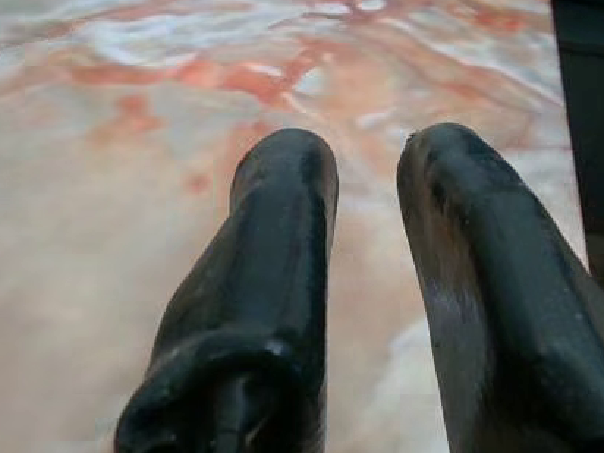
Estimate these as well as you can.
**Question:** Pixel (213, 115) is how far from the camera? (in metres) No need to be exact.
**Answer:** Roughly 0.29 metres from the viewpoint.

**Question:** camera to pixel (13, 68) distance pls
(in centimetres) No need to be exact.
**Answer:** Depth: 31 centimetres.

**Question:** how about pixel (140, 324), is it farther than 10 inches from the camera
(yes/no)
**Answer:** No.

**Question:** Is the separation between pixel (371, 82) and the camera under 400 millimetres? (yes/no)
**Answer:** Yes.

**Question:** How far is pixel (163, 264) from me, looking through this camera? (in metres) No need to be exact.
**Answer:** About 0.22 metres.

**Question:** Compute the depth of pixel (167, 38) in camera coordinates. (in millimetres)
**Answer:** Depth: 344 millimetres.

